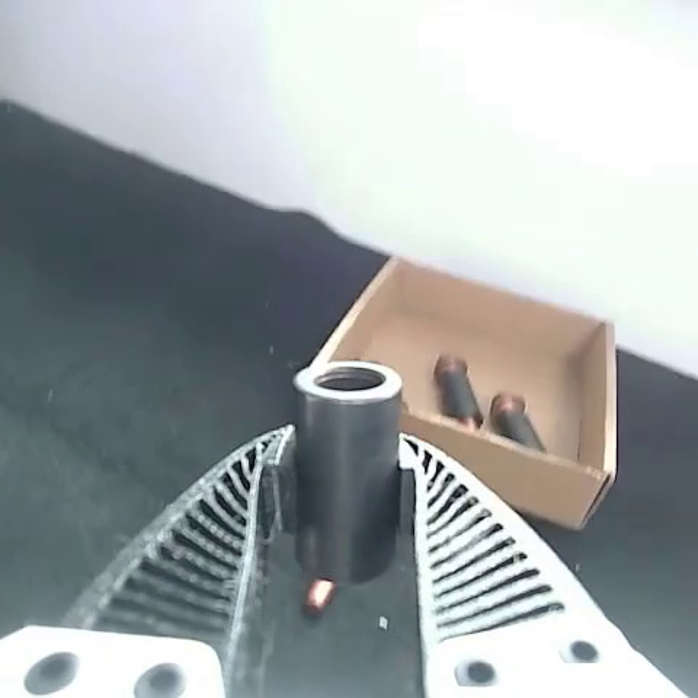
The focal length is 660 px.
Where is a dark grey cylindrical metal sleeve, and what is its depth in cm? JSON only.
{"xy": [348, 487], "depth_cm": 12.2}
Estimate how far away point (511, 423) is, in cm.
38.3
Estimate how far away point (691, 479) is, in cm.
39.4
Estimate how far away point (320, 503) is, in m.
0.12
